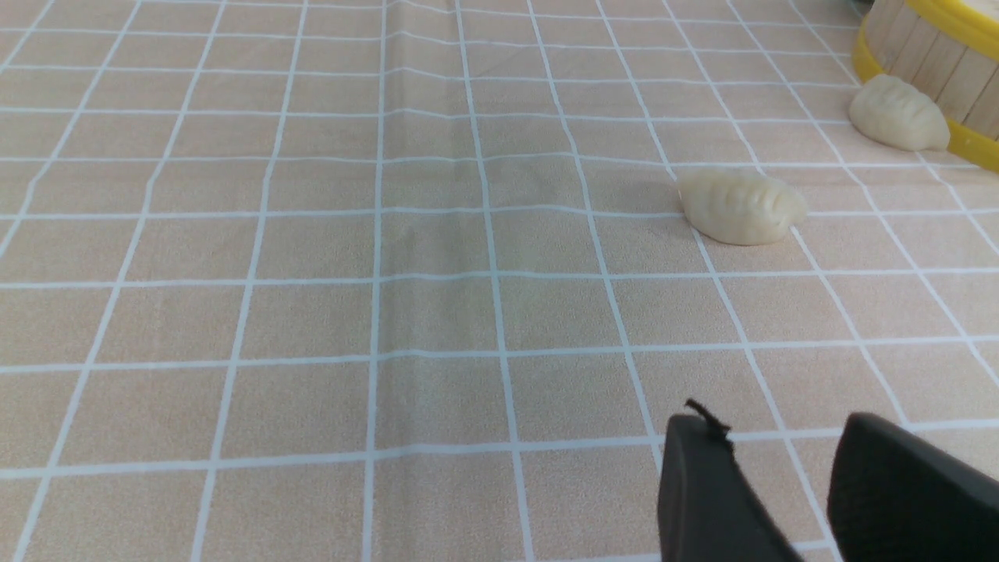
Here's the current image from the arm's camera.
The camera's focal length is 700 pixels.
Tell me how long the dumpling at column 896, row 115 is, end to end. A rough figure will do.
Answer: 55 millimeters.
What's the depth to the dumpling at column 896, row 115? A rough figure will do.
Answer: Somewhere near 379 millimeters.
For my lab report, what is the width of the dumpling at column 896, row 115? A rough figure will do.
Answer: Roughly 33 millimeters.
